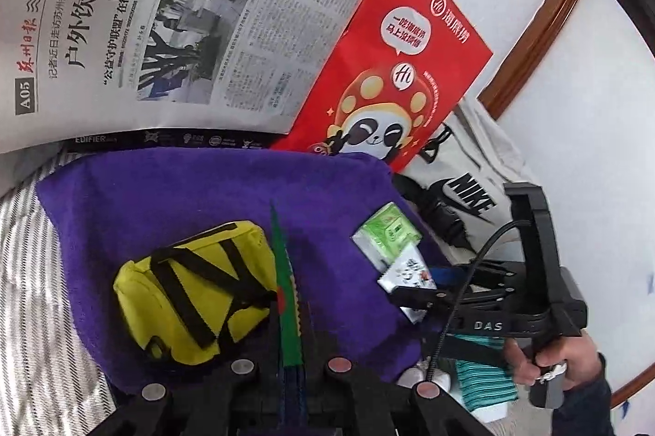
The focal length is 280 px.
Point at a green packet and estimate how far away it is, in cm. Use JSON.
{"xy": [382, 237], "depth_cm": 26.0}
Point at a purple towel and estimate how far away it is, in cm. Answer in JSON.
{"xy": [118, 206], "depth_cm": 16.5}
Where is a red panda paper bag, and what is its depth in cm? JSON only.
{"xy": [408, 56], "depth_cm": 24.0}
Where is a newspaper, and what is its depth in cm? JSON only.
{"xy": [123, 22], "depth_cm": 11.7}
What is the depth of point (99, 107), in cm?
13.6
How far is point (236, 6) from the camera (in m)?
0.15
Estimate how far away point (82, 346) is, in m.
0.12
